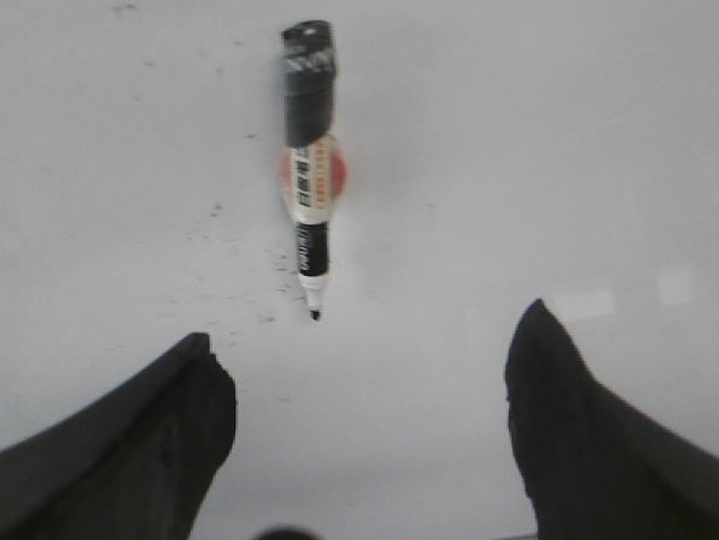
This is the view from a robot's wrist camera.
Q: What depth would a depth sensor at the camera report for the spot at (307,312) in centimeters?
A: roughly 31.7 cm
Q: What depth would a depth sensor at the camera report for the spot at (406,371) in centimeters?
A: roughly 33.7 cm
Q: What depth would a depth sensor at the camera report for the spot at (291,327) in centimeters?
A: roughly 32.2 cm
